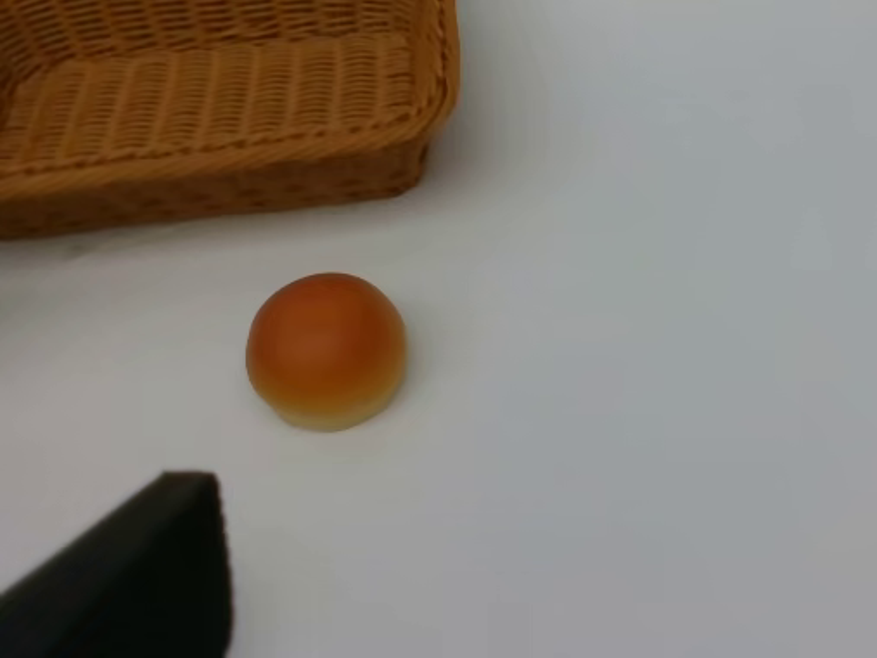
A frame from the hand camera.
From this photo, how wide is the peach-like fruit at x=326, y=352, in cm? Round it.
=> Looks like 7cm.
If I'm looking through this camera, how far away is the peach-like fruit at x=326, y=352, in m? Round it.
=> Roughly 0.42m from the viewpoint.
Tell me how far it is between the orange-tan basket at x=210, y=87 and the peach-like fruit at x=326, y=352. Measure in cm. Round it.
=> approx 25cm
